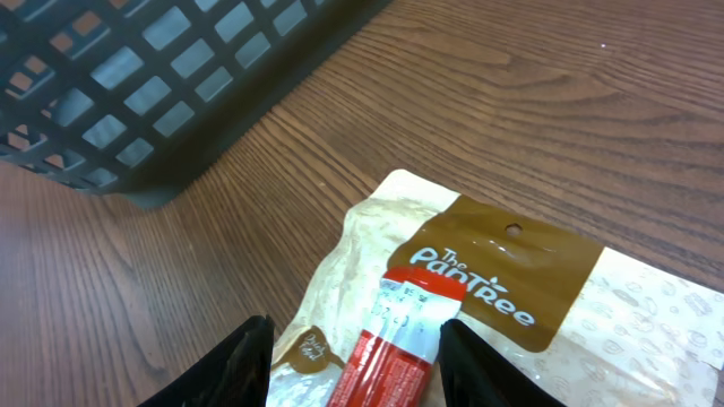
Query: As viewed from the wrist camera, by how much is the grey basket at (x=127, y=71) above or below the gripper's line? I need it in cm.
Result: up by 5.2 cm
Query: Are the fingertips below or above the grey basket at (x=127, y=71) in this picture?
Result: below
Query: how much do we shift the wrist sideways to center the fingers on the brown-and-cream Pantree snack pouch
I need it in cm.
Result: right by 8.8 cm
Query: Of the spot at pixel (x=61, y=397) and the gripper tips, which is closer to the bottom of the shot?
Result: the spot at pixel (x=61, y=397)
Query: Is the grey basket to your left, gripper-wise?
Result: yes
